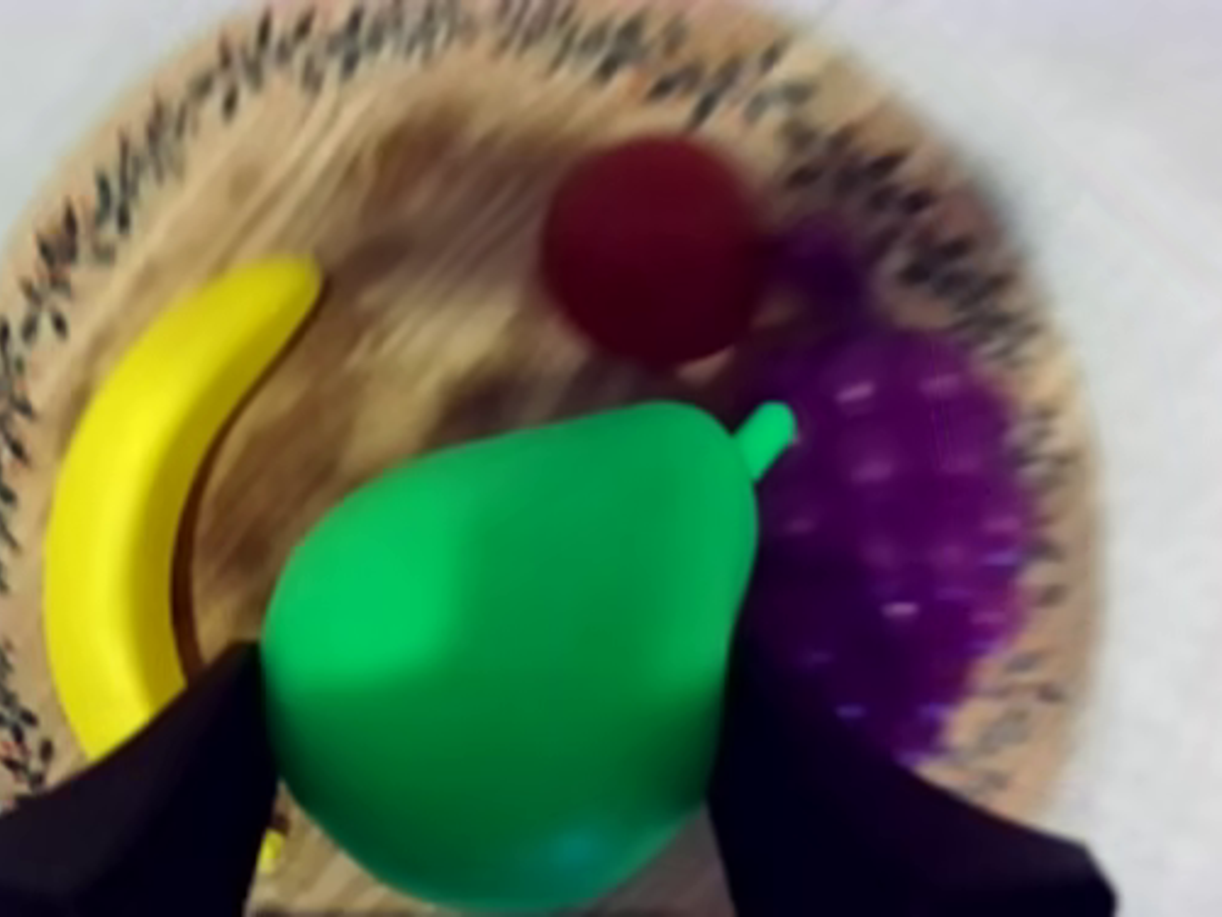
Width across the small red fruit, please. Tell me briefly.
Answer:
45 mm wide.
What's the depth of the small red fruit in this frame? Tell me briefly.
Answer:
I'd say 175 mm.
Kindly provide the distance between the small red fruit located at x=654, y=242 and the pear located at x=510, y=637. Tell me briefly.
Answer:
95 mm
Say the depth of the pear. Tell me briefly.
Answer:
That's 106 mm.
